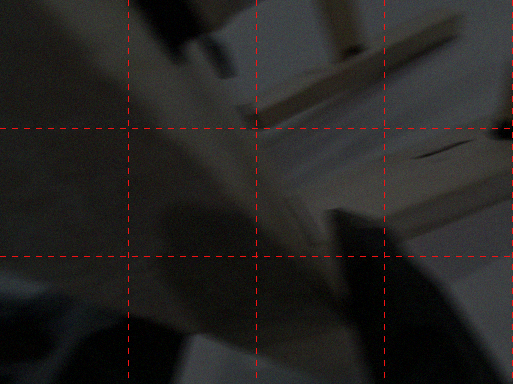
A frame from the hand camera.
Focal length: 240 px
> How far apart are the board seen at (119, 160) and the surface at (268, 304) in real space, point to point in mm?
roughly 47 millimeters
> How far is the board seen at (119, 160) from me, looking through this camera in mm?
Approximately 39 millimeters.
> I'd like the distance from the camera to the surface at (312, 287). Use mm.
65 millimeters.
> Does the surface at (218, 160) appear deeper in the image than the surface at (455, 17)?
Nope.
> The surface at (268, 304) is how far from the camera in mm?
Maybe 62 millimeters.
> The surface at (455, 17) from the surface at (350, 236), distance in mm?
Around 296 millimeters.
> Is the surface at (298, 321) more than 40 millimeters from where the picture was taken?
Yep.
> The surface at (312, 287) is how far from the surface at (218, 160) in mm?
Best guess: 42 millimeters.
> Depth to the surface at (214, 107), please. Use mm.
Looks like 62 millimeters.
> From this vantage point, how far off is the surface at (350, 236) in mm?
Maybe 75 millimeters.
